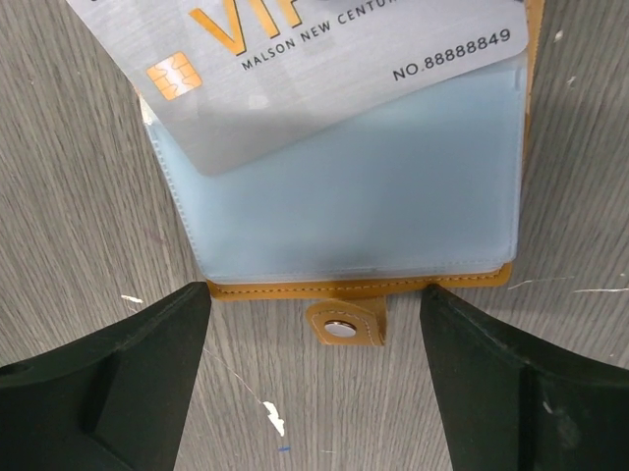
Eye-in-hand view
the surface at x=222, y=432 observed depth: 9 inches.
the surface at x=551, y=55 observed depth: 4 inches.
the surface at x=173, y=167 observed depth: 5 inches.
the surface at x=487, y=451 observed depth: 4 inches.
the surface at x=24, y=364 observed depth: 3 inches.
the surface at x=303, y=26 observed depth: 4 inches.
